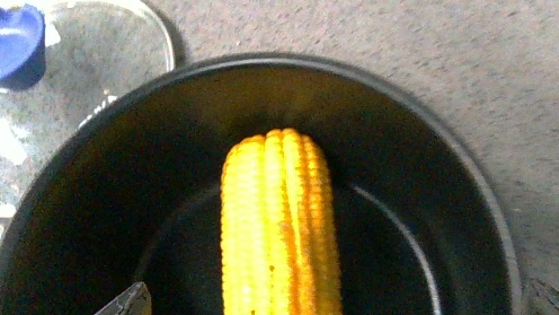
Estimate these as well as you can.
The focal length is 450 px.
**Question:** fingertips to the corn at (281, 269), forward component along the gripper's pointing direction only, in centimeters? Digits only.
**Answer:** 6.1

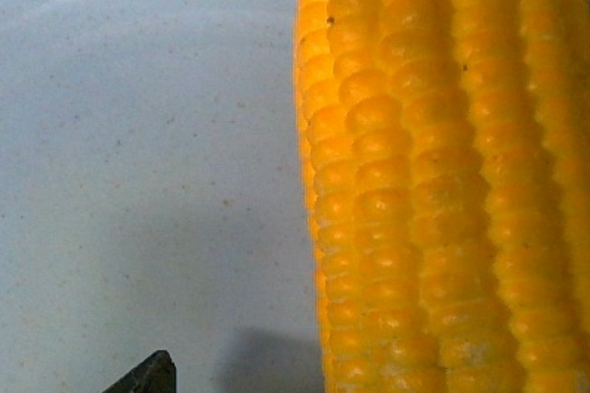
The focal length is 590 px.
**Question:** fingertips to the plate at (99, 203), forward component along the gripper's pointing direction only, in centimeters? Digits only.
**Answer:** 3.0

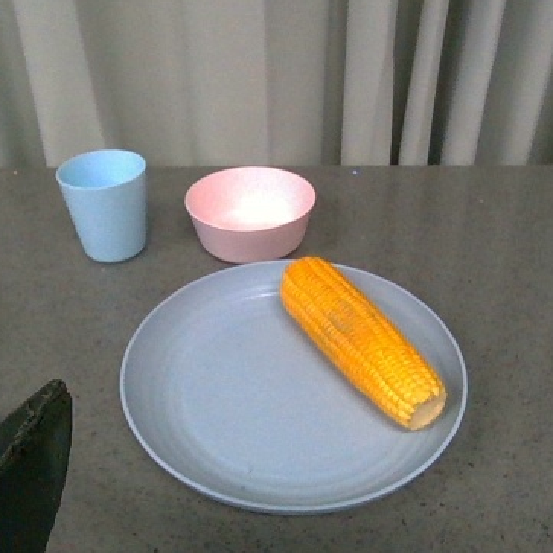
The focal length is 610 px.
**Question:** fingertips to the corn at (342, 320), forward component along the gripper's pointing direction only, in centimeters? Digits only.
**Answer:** 25.7

